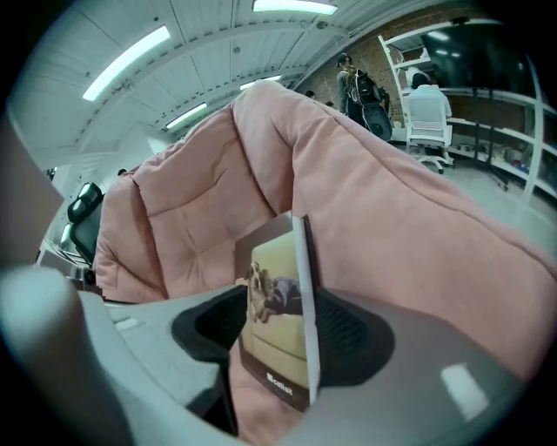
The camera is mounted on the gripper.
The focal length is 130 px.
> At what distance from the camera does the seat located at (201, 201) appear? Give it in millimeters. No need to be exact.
314
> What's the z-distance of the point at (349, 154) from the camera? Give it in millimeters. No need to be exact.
124
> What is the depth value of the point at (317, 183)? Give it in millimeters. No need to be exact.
143
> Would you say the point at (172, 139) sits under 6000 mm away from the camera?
yes
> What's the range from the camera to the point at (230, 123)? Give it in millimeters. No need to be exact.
301
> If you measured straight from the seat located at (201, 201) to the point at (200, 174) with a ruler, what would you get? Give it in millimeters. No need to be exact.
70
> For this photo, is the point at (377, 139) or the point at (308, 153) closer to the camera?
point at (377, 139)
